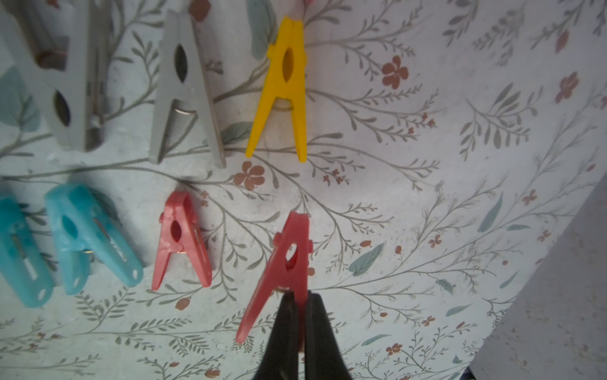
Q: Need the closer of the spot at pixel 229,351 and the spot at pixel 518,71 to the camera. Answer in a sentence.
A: It looks like the spot at pixel 518,71 is nearer.
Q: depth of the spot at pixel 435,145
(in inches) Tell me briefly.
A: Around 5.2in.
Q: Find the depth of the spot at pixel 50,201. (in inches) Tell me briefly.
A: Around 3.5in.
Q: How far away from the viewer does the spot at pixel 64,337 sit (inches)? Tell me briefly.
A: 5.1in or so.
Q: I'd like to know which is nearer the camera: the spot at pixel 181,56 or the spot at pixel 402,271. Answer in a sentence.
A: The closer one is the spot at pixel 181,56.
